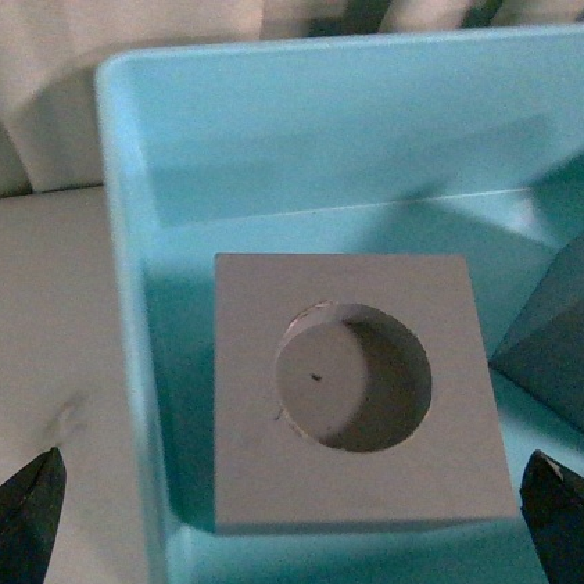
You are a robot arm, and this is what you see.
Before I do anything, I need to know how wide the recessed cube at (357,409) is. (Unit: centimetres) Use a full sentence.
Width-wise, the recessed cube at (357,409) comes in at 8.8 centimetres.
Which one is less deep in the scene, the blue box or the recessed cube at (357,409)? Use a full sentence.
For the blue box versus the recessed cube at (357,409), closer to the camera is the recessed cube.
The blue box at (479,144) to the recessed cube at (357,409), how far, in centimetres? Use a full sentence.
The recessed cube at (357,409) lies at a distance from the blue box at (479,144) of about 17.9 centimetres.
